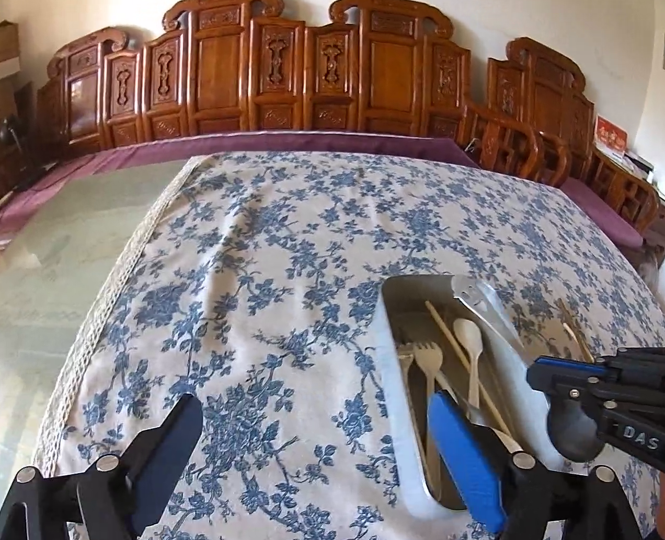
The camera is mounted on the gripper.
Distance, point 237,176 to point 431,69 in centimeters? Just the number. 107.6
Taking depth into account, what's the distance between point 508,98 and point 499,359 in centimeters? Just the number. 144.1
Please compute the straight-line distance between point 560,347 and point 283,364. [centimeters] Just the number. 32.3
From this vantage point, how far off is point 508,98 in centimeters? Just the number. 118.1
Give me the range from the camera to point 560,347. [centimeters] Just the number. 31.0
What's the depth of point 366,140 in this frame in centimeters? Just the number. 113.7
